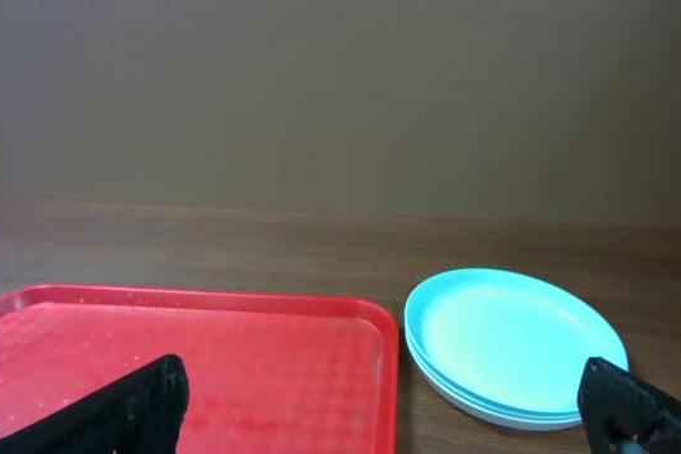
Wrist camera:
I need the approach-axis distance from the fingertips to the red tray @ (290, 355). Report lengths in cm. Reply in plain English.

The forward distance from the fingertips along the approach axis to the red tray @ (290, 355) is 20.0 cm.

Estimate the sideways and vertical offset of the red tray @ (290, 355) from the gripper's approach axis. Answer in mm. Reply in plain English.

To line the gripper up with the red tray @ (290, 355) in its own frame, it should move 81 mm to the left and 176 mm down.

